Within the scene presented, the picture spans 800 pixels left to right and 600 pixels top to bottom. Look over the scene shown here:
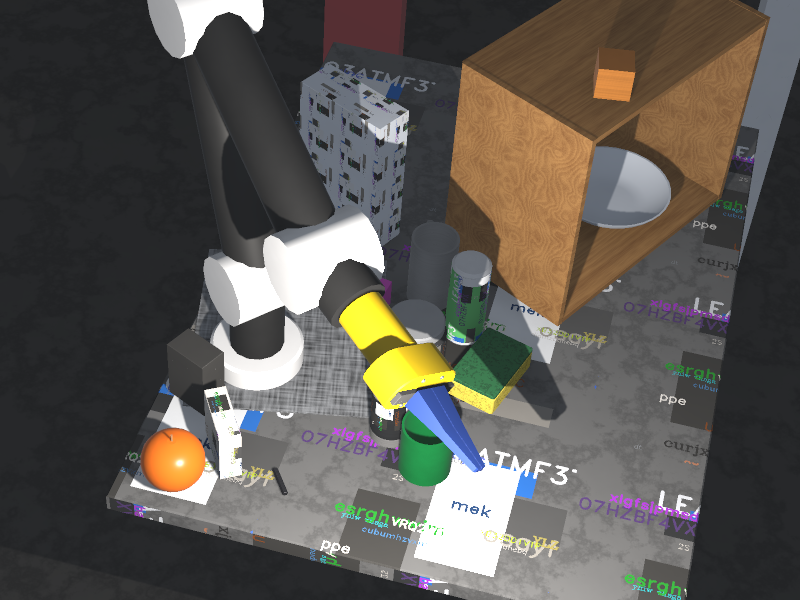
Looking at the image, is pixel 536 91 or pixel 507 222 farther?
pixel 507 222

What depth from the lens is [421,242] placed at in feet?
7.064

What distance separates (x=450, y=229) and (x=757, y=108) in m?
1.157

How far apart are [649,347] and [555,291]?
151 mm

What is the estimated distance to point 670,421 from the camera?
2.053m

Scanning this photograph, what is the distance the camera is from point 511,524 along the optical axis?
1.919 m

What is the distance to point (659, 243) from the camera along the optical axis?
2285 mm

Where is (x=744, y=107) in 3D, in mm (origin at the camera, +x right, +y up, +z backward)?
(492, 275, -2249)

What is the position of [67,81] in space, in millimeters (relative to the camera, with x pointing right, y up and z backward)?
(-803, 528, -3807)

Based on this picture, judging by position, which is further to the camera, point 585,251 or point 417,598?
point 417,598

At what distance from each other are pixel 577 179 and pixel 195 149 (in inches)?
71.80

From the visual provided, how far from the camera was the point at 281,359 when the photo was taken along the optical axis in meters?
2.037

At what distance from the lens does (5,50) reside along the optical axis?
3.879 meters

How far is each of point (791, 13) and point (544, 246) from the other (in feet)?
3.502

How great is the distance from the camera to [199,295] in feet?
10.905

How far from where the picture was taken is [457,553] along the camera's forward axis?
1.884 m

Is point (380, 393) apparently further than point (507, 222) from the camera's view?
No
